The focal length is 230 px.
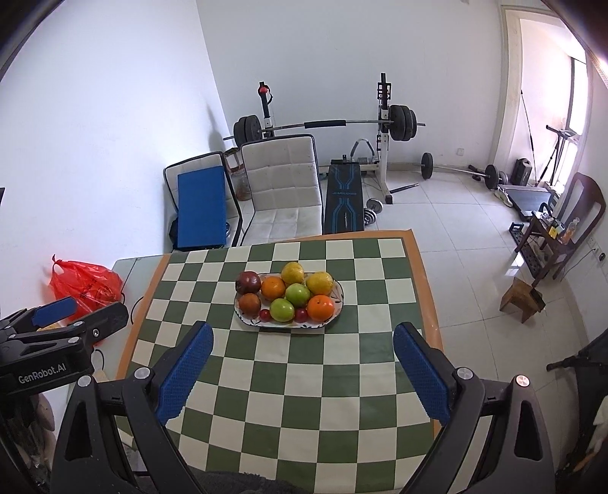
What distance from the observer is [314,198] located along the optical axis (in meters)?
1.29

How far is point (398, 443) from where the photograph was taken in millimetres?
331

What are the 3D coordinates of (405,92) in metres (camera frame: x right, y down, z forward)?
(0.974, -1.565, 1.639)

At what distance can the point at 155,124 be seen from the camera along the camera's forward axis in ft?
3.35

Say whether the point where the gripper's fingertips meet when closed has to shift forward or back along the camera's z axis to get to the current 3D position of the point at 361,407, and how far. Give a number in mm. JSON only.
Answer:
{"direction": "forward", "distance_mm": 272}

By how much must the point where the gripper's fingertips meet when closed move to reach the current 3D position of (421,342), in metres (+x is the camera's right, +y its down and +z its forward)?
(0.053, 0.002, -0.039)

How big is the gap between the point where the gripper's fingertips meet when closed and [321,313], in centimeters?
39.5

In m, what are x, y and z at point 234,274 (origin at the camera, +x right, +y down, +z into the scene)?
(-0.203, 0.049, 0.683)

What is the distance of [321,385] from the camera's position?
44.8 centimetres

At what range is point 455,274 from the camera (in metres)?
1.37

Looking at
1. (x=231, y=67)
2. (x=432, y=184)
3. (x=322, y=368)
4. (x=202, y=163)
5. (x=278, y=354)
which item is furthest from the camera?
(x=432, y=184)

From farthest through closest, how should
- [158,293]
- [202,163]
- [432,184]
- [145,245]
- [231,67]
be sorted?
[432,184], [231,67], [202,163], [145,245], [158,293]

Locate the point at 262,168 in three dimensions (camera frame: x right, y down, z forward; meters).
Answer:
(-0.213, -0.490, 1.199)

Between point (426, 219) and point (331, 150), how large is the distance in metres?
1.13

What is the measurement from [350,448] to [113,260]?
3.695ft

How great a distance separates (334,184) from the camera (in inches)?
73.89

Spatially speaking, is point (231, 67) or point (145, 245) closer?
point (145, 245)

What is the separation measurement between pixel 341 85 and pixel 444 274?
1.80m

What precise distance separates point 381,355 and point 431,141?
2.43 m

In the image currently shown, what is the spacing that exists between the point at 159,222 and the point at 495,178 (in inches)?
121.06

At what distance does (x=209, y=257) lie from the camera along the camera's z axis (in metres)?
0.74

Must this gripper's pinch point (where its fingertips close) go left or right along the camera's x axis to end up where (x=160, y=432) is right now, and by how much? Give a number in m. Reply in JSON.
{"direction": "left", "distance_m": 0.043}

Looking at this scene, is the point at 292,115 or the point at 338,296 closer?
the point at 338,296

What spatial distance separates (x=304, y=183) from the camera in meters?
1.24

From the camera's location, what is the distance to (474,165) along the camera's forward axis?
209.6 centimetres

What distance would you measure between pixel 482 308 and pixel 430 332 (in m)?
1.12

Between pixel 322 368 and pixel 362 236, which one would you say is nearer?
pixel 322 368
